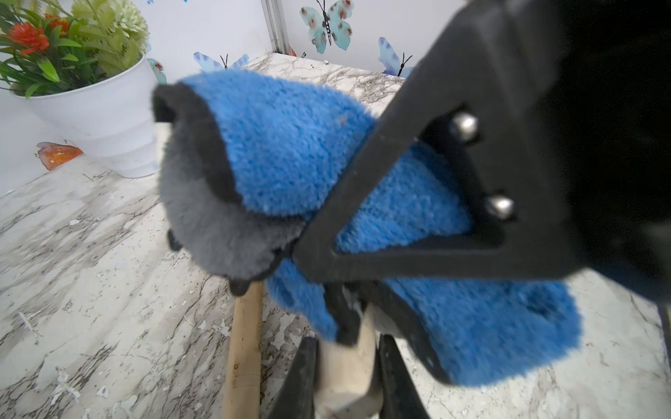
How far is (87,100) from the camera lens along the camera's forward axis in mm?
235

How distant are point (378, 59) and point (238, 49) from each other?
12.97 inches

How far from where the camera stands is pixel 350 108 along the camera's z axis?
67 mm

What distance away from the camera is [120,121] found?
265 mm

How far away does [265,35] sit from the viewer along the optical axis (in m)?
0.595

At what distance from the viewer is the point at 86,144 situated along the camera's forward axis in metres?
0.270

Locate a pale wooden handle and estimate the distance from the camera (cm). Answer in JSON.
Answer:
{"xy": [347, 392], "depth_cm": 6.7}

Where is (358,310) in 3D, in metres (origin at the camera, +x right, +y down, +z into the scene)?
(0.007, 0.030, 0.079)

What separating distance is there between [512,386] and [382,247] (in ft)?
0.588

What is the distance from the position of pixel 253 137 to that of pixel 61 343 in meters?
0.284

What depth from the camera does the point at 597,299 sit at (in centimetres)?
19.6

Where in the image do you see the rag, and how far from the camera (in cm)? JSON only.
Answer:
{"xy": [290, 145], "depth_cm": 6.1}

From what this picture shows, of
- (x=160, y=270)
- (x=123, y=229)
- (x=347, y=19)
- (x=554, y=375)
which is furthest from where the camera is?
(x=347, y=19)

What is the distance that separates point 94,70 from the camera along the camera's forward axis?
0.255 meters

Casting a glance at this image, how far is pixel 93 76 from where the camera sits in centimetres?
25.6

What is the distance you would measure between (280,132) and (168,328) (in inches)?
8.77

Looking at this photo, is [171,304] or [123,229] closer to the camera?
[171,304]

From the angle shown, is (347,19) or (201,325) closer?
(201,325)

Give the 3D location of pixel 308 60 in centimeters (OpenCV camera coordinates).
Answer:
(-7.1, -32.9, 54.2)
